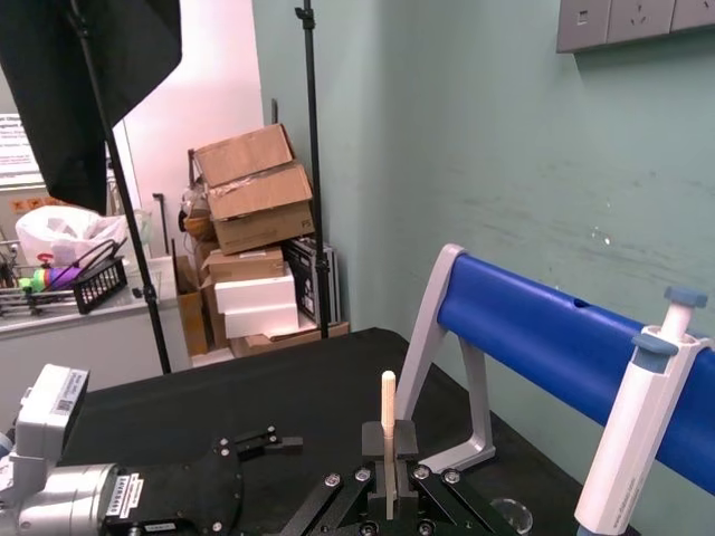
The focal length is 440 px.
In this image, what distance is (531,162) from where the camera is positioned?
0.821 meters

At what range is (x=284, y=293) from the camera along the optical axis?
5.722 feet

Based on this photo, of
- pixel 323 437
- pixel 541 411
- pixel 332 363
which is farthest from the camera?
pixel 541 411

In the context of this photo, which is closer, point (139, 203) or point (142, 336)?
point (142, 336)

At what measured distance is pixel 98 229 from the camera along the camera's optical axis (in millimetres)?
1303

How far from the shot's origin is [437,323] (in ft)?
1.383

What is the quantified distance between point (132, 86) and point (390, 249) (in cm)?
80.9

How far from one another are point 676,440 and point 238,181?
165.4 centimetres

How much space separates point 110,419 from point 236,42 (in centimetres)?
226.2

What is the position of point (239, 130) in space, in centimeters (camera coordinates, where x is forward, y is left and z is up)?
(247.2, 68.9, 81.8)

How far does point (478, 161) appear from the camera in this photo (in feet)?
3.122

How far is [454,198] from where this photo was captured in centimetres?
105.2

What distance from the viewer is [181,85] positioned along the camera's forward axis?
2.287 m

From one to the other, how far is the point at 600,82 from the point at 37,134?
1050mm

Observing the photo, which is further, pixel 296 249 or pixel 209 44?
pixel 209 44

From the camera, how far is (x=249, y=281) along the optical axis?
5.645 ft

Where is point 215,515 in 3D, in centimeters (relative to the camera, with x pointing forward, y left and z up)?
(33.2, 11.2, -18.3)

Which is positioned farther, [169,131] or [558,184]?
[169,131]

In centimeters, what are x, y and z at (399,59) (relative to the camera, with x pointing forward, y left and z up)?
(115.8, -9.9, 57.0)

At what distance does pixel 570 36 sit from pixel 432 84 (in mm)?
424

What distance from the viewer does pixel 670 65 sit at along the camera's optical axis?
582 millimetres

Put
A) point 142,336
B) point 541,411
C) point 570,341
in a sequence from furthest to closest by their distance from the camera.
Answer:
point 142,336 → point 541,411 → point 570,341

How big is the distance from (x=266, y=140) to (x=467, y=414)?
1.400 meters
